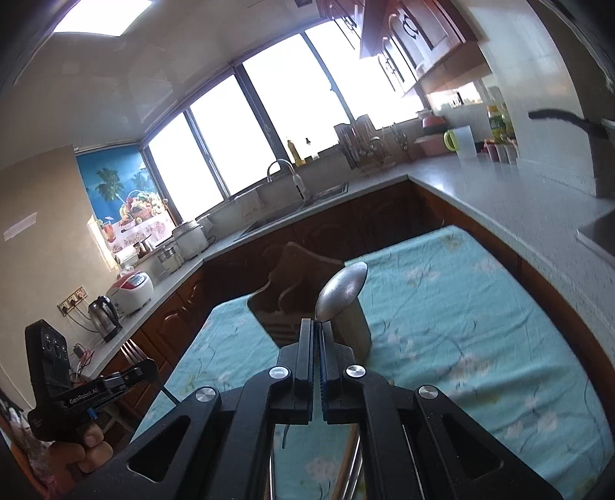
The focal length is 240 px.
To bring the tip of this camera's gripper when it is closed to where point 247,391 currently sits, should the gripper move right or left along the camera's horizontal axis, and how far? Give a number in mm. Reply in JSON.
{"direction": "left", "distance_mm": 22}

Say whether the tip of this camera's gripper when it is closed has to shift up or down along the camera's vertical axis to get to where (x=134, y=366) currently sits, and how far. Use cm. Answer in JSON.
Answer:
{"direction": "down", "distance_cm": 6.6}

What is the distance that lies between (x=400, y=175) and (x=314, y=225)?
55.1cm

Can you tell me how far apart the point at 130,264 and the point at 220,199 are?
1052 millimetres

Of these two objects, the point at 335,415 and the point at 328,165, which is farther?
the point at 328,165

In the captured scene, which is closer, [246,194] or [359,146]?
[359,146]

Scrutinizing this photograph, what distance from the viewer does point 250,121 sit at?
5.740ft

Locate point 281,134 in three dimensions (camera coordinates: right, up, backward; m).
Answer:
(-0.263, 1.081, -1.765)

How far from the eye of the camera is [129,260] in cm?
144.6

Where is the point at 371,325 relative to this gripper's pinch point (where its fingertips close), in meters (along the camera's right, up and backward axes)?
(0.097, -0.067, -0.250)

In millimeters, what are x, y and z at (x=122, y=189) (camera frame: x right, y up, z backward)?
(-1774, 693, -1591)

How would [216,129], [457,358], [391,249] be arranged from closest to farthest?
[457,358] < [391,249] < [216,129]

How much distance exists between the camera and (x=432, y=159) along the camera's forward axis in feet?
3.94

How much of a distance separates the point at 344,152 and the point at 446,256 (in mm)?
1229

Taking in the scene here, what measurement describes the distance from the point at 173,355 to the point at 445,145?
6.644ft

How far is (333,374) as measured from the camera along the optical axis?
76mm

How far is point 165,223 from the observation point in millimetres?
2065

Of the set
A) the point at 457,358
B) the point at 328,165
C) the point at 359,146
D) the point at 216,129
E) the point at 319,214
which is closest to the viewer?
the point at 457,358

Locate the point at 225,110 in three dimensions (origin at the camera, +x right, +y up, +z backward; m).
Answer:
(-0.796, 1.398, -1.718)

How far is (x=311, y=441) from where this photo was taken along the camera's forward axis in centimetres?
23.3

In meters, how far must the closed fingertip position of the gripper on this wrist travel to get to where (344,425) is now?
0.20

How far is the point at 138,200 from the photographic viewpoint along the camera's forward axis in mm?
1769

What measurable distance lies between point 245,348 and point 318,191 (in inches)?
57.74

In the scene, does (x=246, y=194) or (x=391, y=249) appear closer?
(x=391, y=249)

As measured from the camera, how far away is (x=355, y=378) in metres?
0.07

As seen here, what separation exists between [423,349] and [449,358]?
0.143 feet

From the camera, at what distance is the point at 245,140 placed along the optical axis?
1.83 metres
